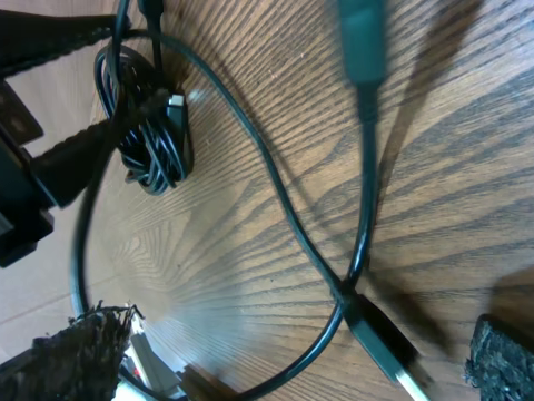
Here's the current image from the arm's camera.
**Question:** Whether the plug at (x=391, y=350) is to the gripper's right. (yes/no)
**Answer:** Yes.

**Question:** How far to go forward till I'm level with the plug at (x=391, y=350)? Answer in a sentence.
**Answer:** Projected onto the approach axis, the distance from the fingertips to the plug at (x=391, y=350) comes to 0.8 inches.

